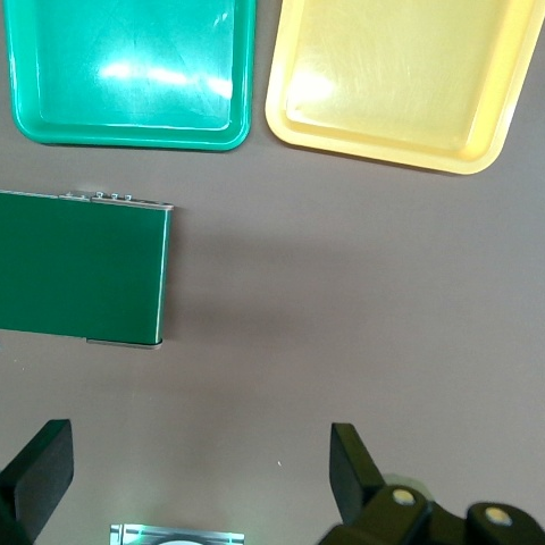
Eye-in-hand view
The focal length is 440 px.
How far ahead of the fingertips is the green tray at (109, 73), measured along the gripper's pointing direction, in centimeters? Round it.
34 cm.

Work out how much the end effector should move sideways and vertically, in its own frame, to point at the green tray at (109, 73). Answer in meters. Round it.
0.12 m to the left; 0.24 m up.

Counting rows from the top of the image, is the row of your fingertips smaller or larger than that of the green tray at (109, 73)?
Larger.

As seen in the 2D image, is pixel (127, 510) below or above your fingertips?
Below.

